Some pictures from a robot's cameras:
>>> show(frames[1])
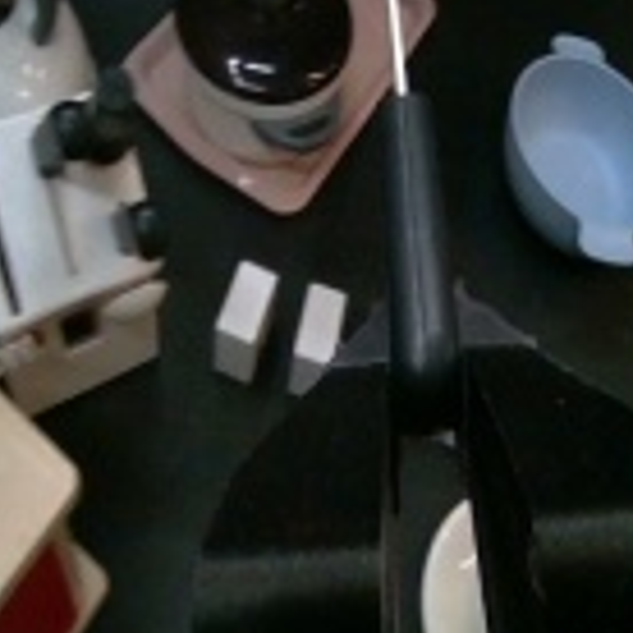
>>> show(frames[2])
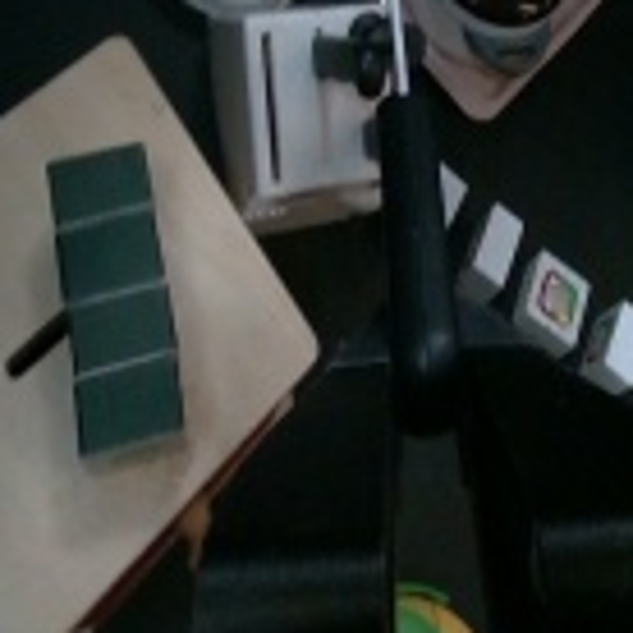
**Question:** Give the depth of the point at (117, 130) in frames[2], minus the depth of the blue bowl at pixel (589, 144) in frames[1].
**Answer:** -17.1 centimeters

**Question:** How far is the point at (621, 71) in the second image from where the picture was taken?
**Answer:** 49.4 centimeters

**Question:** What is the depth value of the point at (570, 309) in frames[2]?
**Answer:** 43.1 centimeters

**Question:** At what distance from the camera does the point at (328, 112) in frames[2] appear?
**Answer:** 33.2 centimeters

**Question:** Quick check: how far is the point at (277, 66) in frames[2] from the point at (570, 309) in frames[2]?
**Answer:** 22.1 centimeters

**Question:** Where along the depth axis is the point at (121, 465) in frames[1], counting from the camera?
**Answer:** 38.5 centimeters

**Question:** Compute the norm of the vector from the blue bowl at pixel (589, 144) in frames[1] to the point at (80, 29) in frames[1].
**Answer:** 34.5 centimeters

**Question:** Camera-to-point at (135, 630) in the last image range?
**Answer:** 38.2 centimeters

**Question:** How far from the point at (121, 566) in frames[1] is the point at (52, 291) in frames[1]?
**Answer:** 11.6 centimeters

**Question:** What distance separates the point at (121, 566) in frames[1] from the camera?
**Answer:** 36.7 centimeters

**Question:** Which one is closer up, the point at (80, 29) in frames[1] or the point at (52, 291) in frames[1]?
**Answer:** the point at (52, 291) in frames[1]

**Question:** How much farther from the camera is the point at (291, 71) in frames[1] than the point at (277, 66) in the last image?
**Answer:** 9.4 centimeters

